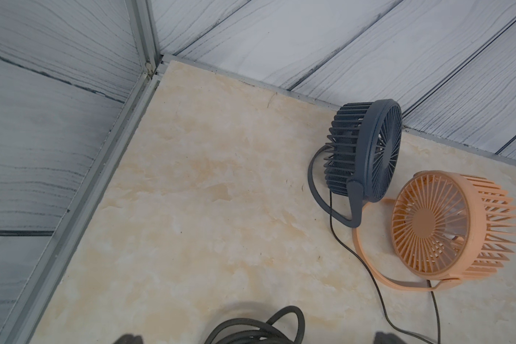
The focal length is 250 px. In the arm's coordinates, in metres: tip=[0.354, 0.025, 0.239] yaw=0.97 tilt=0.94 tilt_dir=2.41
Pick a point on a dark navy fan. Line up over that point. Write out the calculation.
Dark navy fan: at (363, 146)
Going straight down, the gripper lands at: (217, 335)
Error right in the picture ≈ 0.154 m
Error up in the picture ≈ 0.188 m
Picture right, in the arm's axes = (cos(yaw), sin(yaw)) = (cos(0.97), sin(0.97)) = (0.565, 0.825)
Picture up, in the arm's axes = (-sin(yaw), cos(yaw)) = (-0.825, 0.565)
Move = error right · picture right + error up · picture up = 0.154 · (0.565, 0.825) + 0.188 · (-0.825, 0.565) = (-0.068, 0.233) m
Target = tip + move = (0.354, 0.025) + (-0.068, 0.233) = (0.286, 0.258) m
Distance to move = √((-0.068)² + 0.233²) = 0.243 m
Lined up already (within 0.02 m)? 0.243 ≥ 0.02, so no
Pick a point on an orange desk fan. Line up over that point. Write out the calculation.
Orange desk fan: at (453, 210)
Going straight down, the gripper lands at: (217, 335)
Error right in the picture ≈ 0.248 m
Error up in the picture ≈ 0.118 m
Picture right, in the arm's axes = (cos(yaw), sin(yaw)) = (cos(0.97), sin(0.97)) = (0.565, 0.825)
Picture up, in the arm's axes = (-sin(yaw), cos(yaw)) = (-0.825, 0.565)
Move = error right · picture right + error up · picture up = 0.248 · (0.565, 0.825) + 0.118 · (-0.825, 0.565) = (0.043, 0.271) m
Target = tip + move = (0.354, 0.025) + (0.043, 0.271) = (0.397, 0.296) m
Distance to move = √(0.043² + 0.271²) = 0.274 m
Lined up already (within 0.02 m)? 0.274 ≥ 0.02, so no
